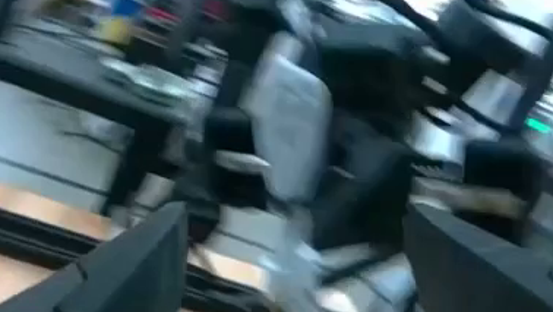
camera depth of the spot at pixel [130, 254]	8 centimetres
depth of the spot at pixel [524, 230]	23 centimetres
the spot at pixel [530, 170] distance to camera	23 centimetres
